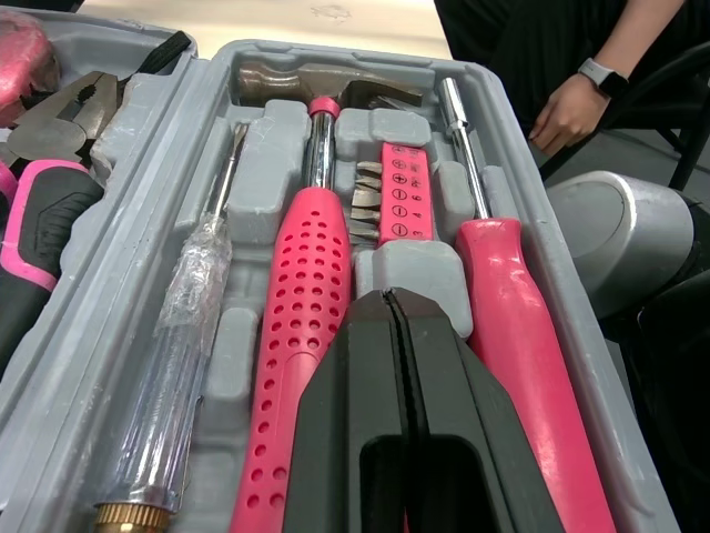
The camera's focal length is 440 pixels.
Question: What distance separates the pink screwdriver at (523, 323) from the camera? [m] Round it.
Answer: ~0.11 m

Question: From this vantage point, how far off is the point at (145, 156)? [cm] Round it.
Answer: ~13 cm

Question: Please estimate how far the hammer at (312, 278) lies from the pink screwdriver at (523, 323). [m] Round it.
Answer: ~0.05 m

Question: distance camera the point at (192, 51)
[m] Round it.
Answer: ~0.17 m

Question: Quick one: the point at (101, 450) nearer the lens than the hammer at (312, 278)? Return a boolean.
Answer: true

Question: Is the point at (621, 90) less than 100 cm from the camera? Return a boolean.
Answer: true

